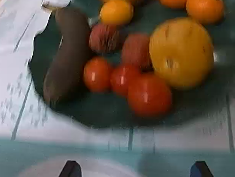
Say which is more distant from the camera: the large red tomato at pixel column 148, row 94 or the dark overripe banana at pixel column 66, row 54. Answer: dark overripe banana
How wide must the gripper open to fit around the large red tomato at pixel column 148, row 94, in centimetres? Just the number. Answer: 3.4
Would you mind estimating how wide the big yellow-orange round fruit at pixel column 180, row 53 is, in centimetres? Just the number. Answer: 5.1
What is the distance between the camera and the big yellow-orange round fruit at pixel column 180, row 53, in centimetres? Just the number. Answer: 16.4
